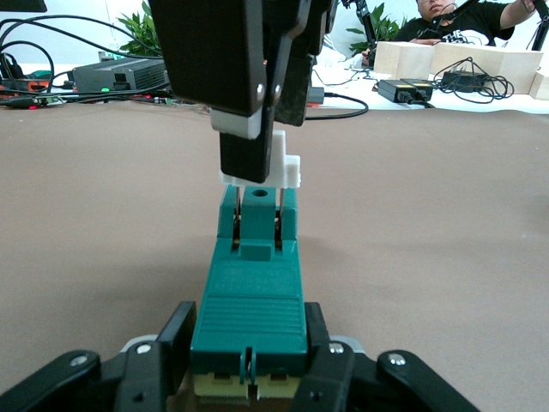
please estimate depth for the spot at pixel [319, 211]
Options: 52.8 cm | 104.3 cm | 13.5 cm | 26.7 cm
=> 26.7 cm
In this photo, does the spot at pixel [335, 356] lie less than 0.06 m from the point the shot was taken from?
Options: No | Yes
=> No
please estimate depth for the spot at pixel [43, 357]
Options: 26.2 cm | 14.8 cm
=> 14.8 cm
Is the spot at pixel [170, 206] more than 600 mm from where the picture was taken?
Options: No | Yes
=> No
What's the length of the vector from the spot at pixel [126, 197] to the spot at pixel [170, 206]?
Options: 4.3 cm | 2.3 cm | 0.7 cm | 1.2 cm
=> 4.3 cm
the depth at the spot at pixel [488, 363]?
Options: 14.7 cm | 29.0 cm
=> 14.7 cm
